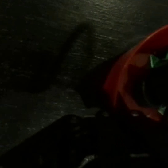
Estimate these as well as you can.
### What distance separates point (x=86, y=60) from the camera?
0.192 meters

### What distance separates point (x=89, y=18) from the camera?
0.189 meters

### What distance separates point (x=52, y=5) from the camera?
0.180 meters

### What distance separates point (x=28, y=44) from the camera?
0.178 meters

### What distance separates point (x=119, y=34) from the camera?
0.197 meters

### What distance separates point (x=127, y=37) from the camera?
0.199 meters

